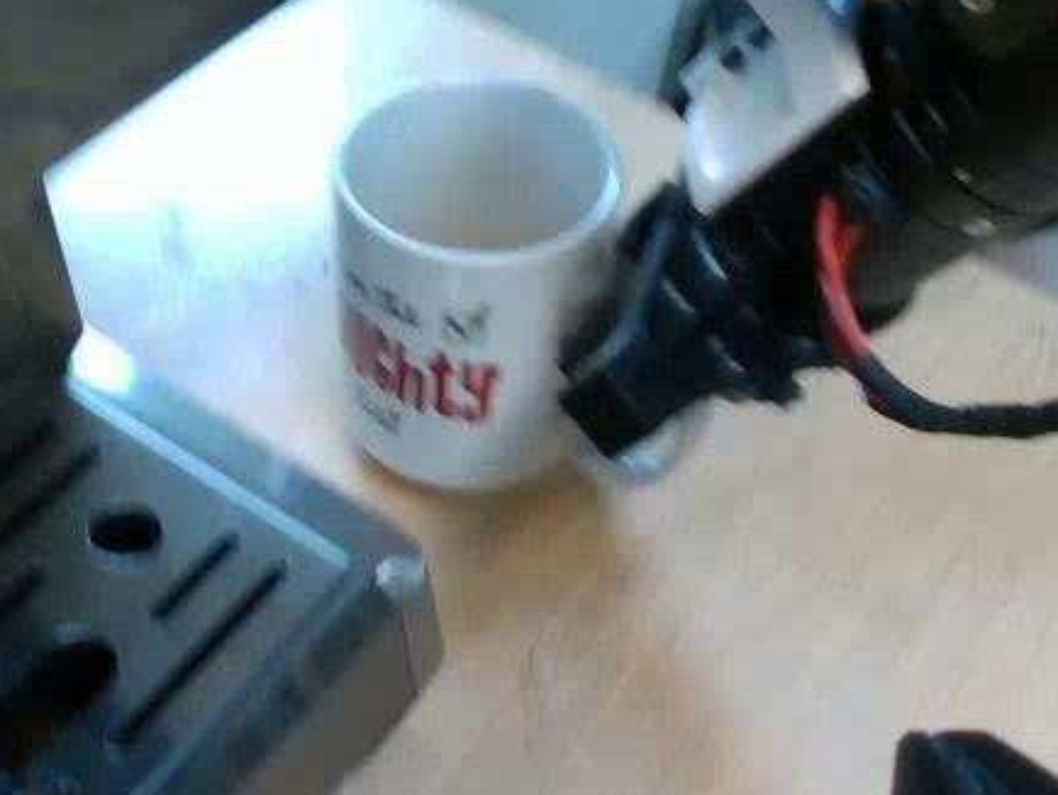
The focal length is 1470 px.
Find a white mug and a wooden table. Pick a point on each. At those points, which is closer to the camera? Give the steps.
White mug: pixel (464, 276), depth ≈ 38.4 cm
Wooden table: pixel (720, 715), depth ≈ 43.7 cm
Depths: 38.4 < 43.7
Closer: white mug
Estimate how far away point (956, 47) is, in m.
0.278
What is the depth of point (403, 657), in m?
0.396
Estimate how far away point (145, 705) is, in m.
0.353
